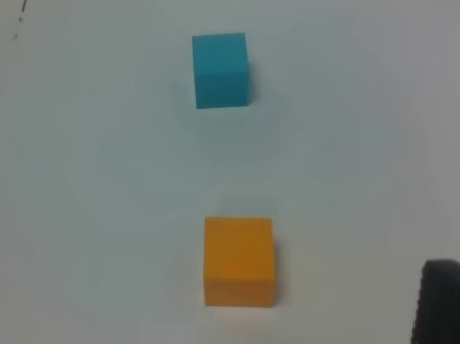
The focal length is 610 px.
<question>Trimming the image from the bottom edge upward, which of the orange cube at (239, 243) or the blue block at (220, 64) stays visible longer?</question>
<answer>the blue block</answer>
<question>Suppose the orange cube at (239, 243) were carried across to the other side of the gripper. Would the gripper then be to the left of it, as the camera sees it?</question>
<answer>no</answer>
